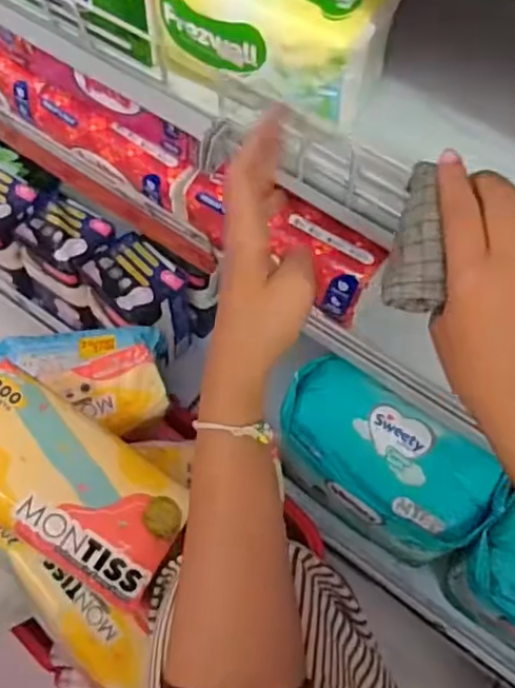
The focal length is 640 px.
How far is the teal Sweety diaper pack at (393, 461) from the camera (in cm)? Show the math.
Edge pixels: (290, 382), (498, 514)
True span: about 26.7 cm
Span in pixels = sqrt((498 - 290)^2 + (514 - 382)^2) = 246 px
Distance from the camera = focal length * true span / span in pixels = 640 * 26.7 / 246 = 69.5 cm
